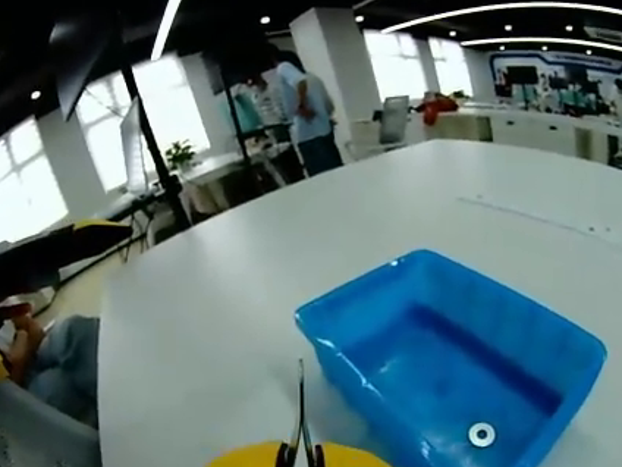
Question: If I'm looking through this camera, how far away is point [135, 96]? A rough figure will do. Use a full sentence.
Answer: The camera is separated from point [135, 96] by 28 in.

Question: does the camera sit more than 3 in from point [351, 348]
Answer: Yes.

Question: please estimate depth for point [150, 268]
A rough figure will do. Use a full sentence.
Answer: In this image, the depth of point [150, 268] is roughly 20 in.

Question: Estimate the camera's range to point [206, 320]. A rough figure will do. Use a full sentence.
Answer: In camera coordinates, point [206, 320] has a depth of 12 in.

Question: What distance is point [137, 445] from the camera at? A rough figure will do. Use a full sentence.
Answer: Along the camera's viewing axis, point [137, 445] is 7 in out.

